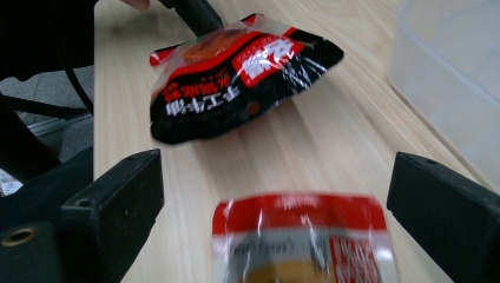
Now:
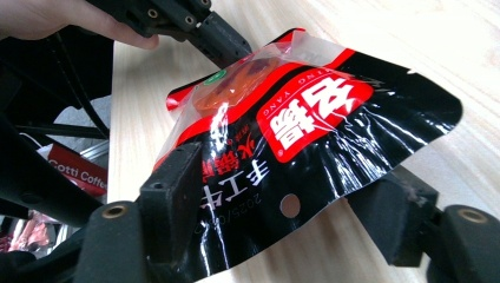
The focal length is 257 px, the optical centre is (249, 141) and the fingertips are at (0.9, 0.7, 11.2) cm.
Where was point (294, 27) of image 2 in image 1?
[256, 12]
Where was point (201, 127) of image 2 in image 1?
[188, 69]
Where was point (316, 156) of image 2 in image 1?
[272, 81]
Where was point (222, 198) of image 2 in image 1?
[204, 106]
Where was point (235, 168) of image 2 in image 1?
[214, 91]
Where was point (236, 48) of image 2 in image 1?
[211, 21]
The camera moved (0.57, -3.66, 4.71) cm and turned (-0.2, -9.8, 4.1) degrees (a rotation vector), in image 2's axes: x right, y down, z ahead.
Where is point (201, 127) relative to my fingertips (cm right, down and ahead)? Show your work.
Match in image 1: (188, 69)
Lens distortion: small
With the camera's turn undone = (188, 69) rotated by (0.2, 9.8, -4.1) degrees = (228, 73)
Parallax in y = 73 - 127 = -54 px
Pixels from centre = 73 - 141 = -68 px
Depth = (focal length * move down - pixels from centre * move ahead) / parallax = (257 * (-3.66) - (-68) * 4.71) / (-54) = (-940.62 - (-320.28)) / (-54) = -620.34 / (-54) = 11.5 cm
Right of the camera = (x - centre x) * depth / focal length = (201 - 249) * 11.5 / 257 = -2.1 cm
Down from the camera = (y - centre y) * depth / focal length = (127 - 141) * 11.5 / 257 = -0.6 cm
From the fingertips = (right, down, depth) - fingertips = (-2.1, -0.6, 11.5) - (0.9, 0.7, 11.2) = (-3.0, -1.3, 0.3) cm
If I closed now, would that point be between the fingertips? maybe
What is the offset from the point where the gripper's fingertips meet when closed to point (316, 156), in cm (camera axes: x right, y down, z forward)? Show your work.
Match in image 1: (272, 81)
Lens distortion: small
With the camera's turn undone = (272, 81) rotated by (0.2, 9.8, -4.1) degrees = (313, 75)
Parallax in y = 75 - 156 = -81 px
Pixels from centre = 75 - 141 = -66 px
Depth = (focal length * move down - pixels from centre * move ahead) / parallax = (257 * (-3.66) - (-66) * 4.71) / (-81) = (-940.62 - (-310.86)) / (-81) = -629.76 / (-81) = 7.8 cm
Right of the camera = (x - centre x) * depth / focal length = (316 - 249) * 7.8 / 257 = 2.0 cm
Down from the camera = (y - centre y) * depth / focal length = (156 - 141) * 7.8 / 257 = 0.5 cm
From the fingertips = (right, down, depth) - fingertips = (2.0, 0.5, 7.8) - (0.9, 0.7, 11.2) = (1.1, -0.2, -3.4) cm
If I closed now, would that point be between the fingertips? maybe
